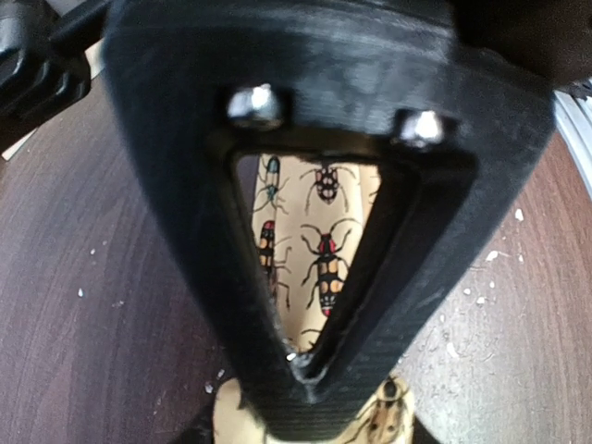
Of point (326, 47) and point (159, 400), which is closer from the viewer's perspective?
point (326, 47)

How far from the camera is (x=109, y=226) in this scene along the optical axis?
13.7 cm

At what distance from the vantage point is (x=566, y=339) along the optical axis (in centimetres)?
9.8

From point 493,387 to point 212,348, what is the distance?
109 mm

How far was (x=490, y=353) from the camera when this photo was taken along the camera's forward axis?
100 mm

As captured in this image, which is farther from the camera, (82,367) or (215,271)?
(82,367)

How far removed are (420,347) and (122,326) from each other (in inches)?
4.71

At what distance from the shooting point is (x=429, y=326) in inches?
4.27

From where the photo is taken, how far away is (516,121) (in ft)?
0.11

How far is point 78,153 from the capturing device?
0.552 feet

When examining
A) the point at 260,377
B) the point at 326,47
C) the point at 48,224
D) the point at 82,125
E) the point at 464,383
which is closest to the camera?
the point at 326,47

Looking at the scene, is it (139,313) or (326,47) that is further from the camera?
(139,313)

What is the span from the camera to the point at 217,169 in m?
0.03

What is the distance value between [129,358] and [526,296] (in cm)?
16.9

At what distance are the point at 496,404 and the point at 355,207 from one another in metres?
0.10

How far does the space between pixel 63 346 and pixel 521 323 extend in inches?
7.92

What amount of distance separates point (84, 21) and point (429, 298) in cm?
8.3

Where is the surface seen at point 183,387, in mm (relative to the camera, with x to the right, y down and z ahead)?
(-45, 58, 100)

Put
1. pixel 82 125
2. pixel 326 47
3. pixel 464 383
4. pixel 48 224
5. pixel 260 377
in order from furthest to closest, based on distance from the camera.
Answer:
pixel 82 125, pixel 48 224, pixel 464 383, pixel 260 377, pixel 326 47

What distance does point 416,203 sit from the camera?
0.04 m

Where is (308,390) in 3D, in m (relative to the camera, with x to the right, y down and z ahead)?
(0.001, 0.031, 0.055)

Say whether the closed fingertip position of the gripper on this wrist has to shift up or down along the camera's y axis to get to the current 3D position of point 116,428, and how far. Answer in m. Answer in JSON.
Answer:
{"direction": "down", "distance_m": 0.025}

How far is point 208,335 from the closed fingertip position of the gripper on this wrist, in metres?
0.04

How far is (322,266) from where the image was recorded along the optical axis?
11.2 cm

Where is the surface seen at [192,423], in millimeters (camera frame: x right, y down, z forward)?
(-27, 47, 64)

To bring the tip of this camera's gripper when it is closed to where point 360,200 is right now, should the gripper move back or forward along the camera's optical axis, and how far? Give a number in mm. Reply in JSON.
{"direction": "forward", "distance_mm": 31}

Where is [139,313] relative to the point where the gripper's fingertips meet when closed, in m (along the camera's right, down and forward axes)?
(-0.070, -0.019, 0.022)
